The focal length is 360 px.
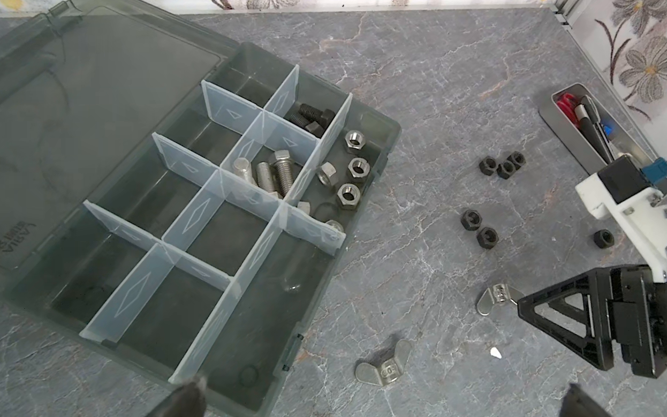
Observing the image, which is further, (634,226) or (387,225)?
(387,225)

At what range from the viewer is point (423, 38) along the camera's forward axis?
1.752ft

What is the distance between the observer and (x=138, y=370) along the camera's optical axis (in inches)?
10.69

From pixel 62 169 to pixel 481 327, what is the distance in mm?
425

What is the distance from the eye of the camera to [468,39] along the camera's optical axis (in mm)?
553

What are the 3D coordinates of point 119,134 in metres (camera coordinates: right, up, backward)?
(-0.209, 0.070, -0.389)

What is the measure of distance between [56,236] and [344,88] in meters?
0.324

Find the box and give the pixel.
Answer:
(239,403)

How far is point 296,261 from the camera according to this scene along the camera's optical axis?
0.361 m

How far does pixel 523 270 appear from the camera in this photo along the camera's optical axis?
0.392 metres

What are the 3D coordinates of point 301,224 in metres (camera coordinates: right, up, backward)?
(-0.026, -0.013, -0.336)

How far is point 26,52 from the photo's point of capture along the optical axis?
16.28 inches

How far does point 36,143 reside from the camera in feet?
1.222

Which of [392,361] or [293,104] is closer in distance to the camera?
[392,361]

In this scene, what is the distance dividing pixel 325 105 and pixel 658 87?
609mm

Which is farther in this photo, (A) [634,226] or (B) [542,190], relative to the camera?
(B) [542,190]

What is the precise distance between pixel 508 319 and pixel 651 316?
0.501ft

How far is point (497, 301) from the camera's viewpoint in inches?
14.13
